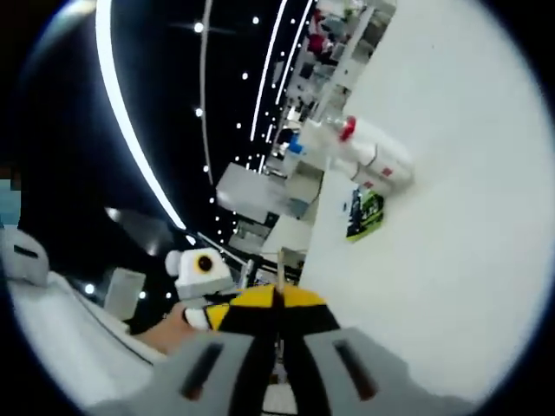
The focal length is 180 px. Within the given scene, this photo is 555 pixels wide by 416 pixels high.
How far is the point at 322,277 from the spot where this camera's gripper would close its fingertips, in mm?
345

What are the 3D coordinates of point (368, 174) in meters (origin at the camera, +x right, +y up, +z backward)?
(0.141, 0.049, -0.257)

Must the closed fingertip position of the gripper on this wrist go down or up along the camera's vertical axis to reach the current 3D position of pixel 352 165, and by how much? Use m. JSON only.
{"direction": "up", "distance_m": 0.119}

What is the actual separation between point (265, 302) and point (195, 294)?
0.147 meters

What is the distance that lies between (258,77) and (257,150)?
7.390ft

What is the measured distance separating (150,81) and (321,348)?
2731mm

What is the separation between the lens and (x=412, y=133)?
240mm

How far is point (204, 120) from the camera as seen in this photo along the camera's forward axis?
9.432ft

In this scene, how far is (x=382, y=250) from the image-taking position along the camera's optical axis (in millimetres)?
244

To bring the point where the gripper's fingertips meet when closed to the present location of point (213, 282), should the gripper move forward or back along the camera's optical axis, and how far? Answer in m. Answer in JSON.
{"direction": "forward", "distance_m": 0.085}

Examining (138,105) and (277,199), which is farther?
(277,199)

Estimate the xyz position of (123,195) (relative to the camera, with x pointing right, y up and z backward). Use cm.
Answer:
(-222.2, 15.0, -188.6)

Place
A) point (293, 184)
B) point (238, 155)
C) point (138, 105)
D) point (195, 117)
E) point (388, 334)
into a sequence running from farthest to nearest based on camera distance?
1. point (238, 155)
2. point (293, 184)
3. point (195, 117)
4. point (138, 105)
5. point (388, 334)

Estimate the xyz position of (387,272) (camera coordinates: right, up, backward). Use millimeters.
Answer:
(154, -95, -212)

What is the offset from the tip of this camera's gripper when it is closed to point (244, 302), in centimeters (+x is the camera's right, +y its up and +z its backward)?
(-3.1, -0.1, 3.4)

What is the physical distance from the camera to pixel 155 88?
5.315 ft

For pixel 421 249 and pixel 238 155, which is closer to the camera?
pixel 421 249

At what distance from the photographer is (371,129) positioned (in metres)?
0.227

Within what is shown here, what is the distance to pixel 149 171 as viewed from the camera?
5.867 ft

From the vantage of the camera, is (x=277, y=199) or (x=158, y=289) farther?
(x=277, y=199)

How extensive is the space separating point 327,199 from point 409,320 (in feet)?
1.792

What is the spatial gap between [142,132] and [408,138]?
9.165ft

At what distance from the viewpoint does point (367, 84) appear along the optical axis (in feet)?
1.859

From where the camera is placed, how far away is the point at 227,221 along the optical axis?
5.464 m

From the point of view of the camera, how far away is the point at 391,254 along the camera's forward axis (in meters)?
0.220

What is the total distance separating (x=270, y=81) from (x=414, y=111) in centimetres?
592.1

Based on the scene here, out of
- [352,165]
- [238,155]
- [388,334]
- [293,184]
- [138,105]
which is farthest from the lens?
[238,155]
